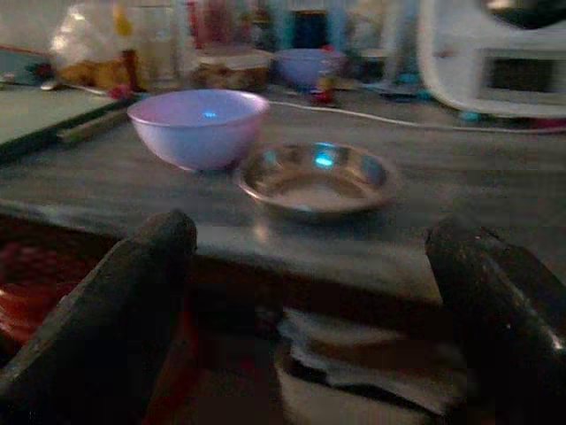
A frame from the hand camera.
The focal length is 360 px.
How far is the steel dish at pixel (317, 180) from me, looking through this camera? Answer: 32.6 centimetres.
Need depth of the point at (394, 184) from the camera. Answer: 27.3 centimetres.
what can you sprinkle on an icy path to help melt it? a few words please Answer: salt, usually rock salt
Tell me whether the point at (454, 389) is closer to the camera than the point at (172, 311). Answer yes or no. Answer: No.
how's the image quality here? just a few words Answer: dim, blurry and grainy
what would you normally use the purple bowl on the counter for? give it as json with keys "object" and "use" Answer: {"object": "purple bowl", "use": "holding or mixing food"}
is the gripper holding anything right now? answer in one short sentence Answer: no, its black fingers are open with nothing between them.
